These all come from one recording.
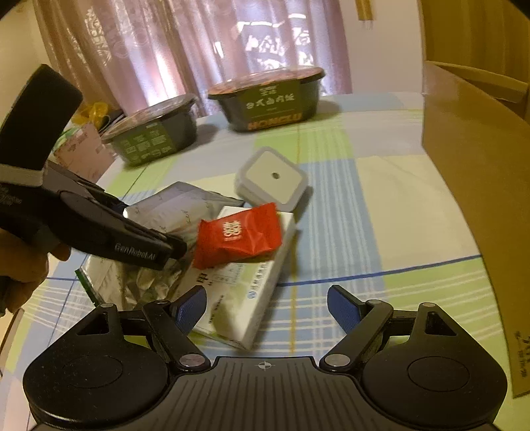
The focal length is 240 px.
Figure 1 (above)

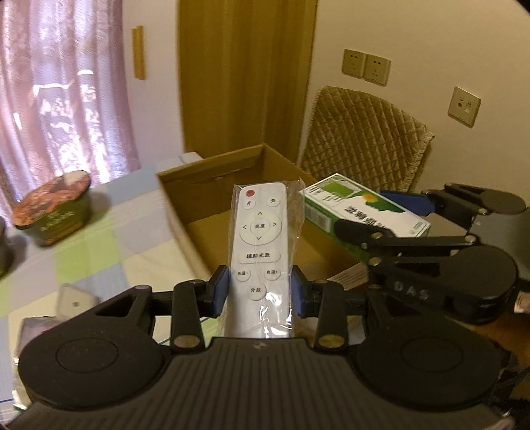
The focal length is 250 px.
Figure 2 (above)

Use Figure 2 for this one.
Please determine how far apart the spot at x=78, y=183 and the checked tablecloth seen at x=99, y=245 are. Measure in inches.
That's roughly 5.4 inches.
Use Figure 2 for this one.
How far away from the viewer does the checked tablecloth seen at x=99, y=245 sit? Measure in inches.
It's about 15.9 inches away.
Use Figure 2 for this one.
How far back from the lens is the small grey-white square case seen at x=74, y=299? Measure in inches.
10.7 inches from the camera.
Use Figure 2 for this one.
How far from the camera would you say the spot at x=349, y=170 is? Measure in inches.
30.0 inches.
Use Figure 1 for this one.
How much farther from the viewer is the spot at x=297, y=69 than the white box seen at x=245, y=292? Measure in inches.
7.7 inches behind.
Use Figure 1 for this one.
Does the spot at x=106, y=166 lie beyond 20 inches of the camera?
yes
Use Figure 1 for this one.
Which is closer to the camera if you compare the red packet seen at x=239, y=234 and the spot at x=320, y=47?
It looks like the red packet seen at x=239, y=234 is nearer.
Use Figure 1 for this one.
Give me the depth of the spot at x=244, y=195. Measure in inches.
Looks like 9.0 inches.
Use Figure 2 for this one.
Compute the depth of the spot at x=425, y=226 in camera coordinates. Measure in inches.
Around 6.6 inches.
